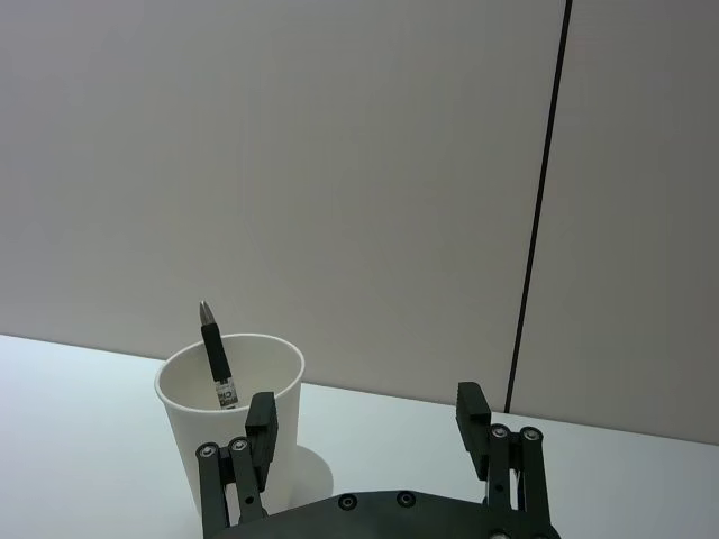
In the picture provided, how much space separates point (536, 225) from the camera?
1.140ft

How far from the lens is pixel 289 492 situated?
0.303 metres

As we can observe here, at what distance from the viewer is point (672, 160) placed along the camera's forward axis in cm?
30.8

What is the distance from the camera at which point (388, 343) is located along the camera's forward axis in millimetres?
418

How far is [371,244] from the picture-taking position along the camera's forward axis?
1.267ft

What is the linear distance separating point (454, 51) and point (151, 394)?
409 millimetres

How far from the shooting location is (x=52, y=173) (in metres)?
0.439

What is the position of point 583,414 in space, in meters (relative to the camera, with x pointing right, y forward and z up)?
(0.204, 0.394, -0.130)

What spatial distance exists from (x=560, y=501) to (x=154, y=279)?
41.3 centimetres

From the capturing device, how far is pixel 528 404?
40.4 cm

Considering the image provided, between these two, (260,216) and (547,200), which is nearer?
(547,200)

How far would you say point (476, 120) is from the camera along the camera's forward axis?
330 mm

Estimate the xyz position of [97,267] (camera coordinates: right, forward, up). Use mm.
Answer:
(-276, 469, 2)

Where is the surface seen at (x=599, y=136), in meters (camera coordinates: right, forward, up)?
(0.174, 0.314, 0.096)

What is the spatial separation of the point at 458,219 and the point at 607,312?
5.61 inches

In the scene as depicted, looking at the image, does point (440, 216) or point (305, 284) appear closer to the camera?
point (440, 216)

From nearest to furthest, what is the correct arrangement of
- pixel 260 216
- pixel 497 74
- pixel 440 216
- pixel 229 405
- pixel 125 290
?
pixel 229 405
pixel 497 74
pixel 440 216
pixel 260 216
pixel 125 290

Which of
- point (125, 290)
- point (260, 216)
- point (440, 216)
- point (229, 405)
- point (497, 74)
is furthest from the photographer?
point (125, 290)

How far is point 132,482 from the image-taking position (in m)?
0.338

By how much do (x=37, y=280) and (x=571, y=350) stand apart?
0.558 meters

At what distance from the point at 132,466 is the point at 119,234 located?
0.737 ft

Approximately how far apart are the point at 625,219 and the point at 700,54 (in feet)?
0.371

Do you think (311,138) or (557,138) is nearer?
(557,138)
